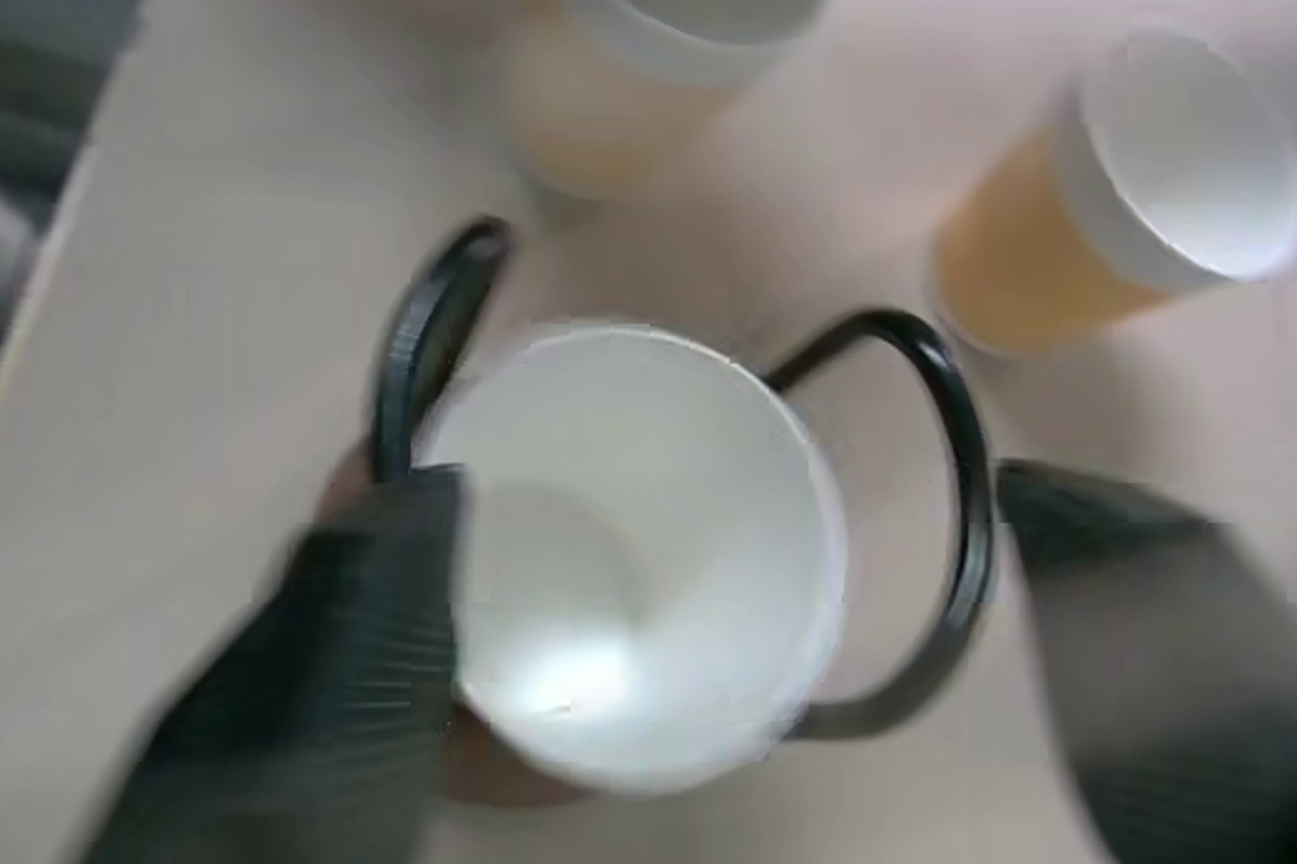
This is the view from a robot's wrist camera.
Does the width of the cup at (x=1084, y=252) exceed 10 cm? No.
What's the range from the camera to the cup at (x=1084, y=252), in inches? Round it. Roughly 10 in.
